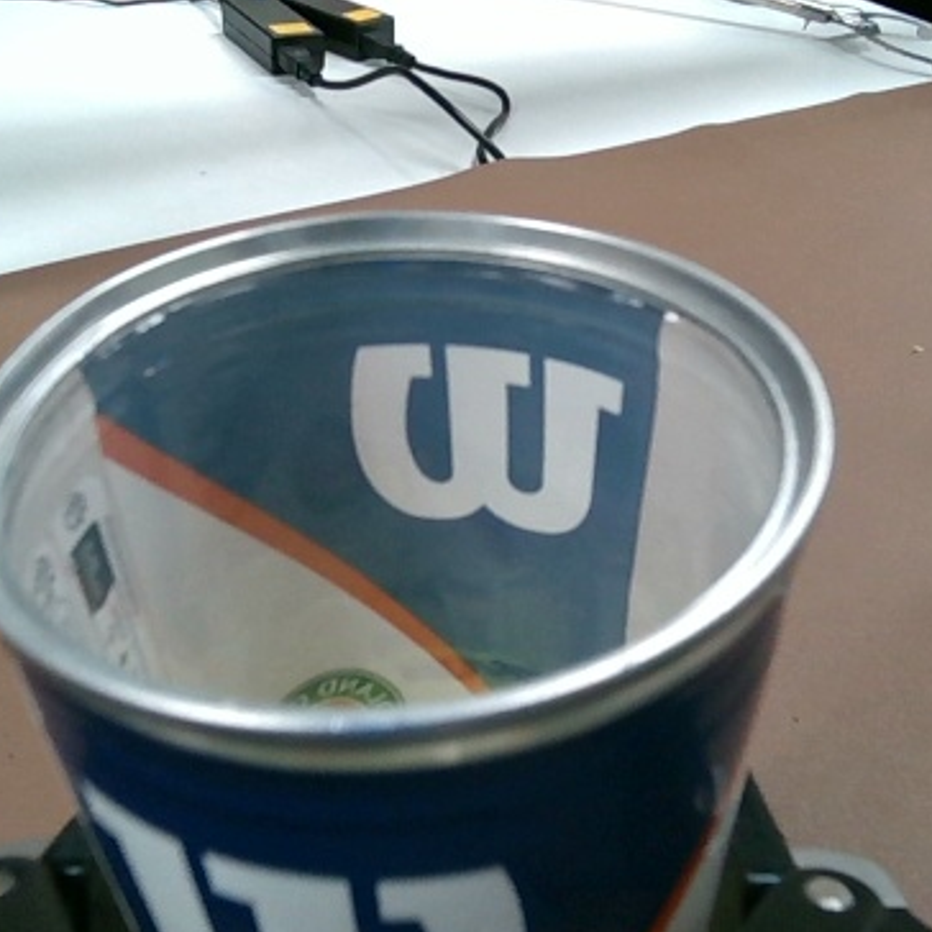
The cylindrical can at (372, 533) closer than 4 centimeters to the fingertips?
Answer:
No
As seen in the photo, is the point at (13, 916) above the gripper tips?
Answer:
No
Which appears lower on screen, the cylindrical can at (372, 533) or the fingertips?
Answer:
The fingertips
